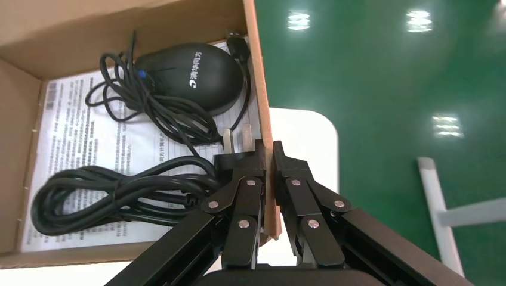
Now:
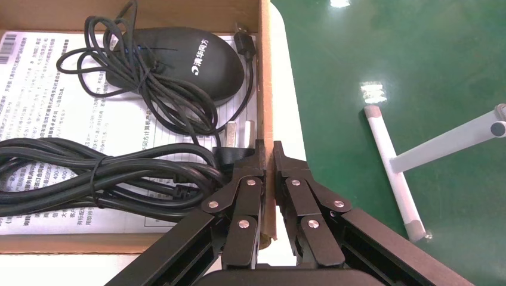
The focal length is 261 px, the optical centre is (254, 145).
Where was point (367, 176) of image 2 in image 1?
[413, 225]
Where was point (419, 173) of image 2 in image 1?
[469, 232]
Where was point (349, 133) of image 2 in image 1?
[400, 181]
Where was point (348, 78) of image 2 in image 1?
[406, 129]
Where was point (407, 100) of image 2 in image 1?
[466, 157]
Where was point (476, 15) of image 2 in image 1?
out of view
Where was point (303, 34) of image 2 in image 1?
[367, 85]
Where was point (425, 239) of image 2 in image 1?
out of view
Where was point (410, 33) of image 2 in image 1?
[481, 89]
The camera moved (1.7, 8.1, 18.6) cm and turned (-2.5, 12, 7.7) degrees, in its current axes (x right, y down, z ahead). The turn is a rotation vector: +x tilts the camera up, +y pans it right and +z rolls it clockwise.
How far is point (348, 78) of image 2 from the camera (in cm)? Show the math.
In image 1: (406, 129)
Lens distortion: small
Without the rotation = (406, 129) rotated by (2.5, -12, -7.7) degrees = (337, 104)
Parallax in y = 104 - 78 = 26 px
Pixels from centre = 104 - 145 = -41 px
Depth = (focal length * move down - pixels from centre * move ahead) / parallax = (261 * 8.1 - (-41) * 18.6) / 26 = (2114.1 - (-762.6)) / 26 = 2876.7 / 26 = 110.6 cm
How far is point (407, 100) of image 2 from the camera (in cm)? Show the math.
In image 1: (466, 157)
Lens distortion: small
Without the rotation = (466, 157) rotated by (2.5, -12, -7.7) degrees = (387, 123)
Parallax in y = 123 - 100 = 23 px
Pixels from centre = 123 - 145 = -22 px
Depth = (focal length * move down - pixels from centre * move ahead) / parallax = (261 * 8.1 - (-22) * 18.6) / 23 = (2114.1 - (-409.2)) / 23 = 2523.3 / 23 = 109.7 cm
